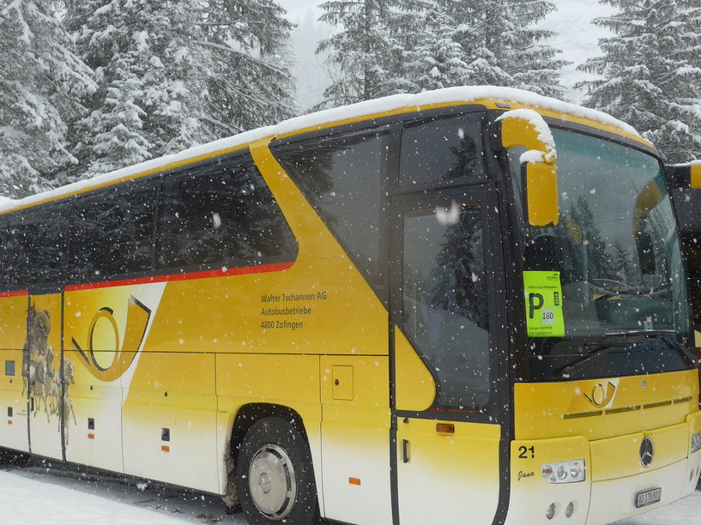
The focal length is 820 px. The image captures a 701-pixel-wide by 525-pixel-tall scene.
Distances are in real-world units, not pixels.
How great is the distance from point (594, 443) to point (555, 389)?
0.56 meters

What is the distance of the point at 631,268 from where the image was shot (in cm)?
620

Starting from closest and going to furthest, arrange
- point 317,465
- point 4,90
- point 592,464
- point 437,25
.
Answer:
point 592,464
point 317,465
point 4,90
point 437,25

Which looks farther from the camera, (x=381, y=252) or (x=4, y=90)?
(x=4, y=90)

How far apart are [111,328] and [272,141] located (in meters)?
3.37

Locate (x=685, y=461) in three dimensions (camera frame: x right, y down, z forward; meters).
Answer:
(2.74, 1.62, 6.62)

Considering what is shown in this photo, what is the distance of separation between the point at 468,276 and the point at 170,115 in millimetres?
15624

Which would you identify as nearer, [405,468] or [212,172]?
[405,468]

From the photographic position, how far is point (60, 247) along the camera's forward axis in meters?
10.5

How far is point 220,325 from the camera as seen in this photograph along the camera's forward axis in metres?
7.75

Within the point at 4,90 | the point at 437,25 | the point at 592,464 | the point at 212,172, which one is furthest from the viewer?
the point at 437,25

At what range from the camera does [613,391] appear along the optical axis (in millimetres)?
5840

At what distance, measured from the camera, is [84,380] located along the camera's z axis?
387 inches

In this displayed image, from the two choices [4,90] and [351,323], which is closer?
[351,323]

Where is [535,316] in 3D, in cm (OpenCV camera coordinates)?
(124, 36, 547)

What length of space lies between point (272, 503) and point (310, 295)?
6.31 ft

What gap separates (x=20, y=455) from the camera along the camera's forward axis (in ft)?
41.6

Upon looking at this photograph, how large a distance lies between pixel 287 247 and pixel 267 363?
1.05m

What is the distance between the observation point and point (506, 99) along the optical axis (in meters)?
5.91

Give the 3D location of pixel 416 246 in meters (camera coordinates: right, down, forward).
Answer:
(0.49, -0.12, 6.01)

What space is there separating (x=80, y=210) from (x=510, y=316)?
259 inches

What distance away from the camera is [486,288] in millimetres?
5550

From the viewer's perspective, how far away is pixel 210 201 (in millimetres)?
8011
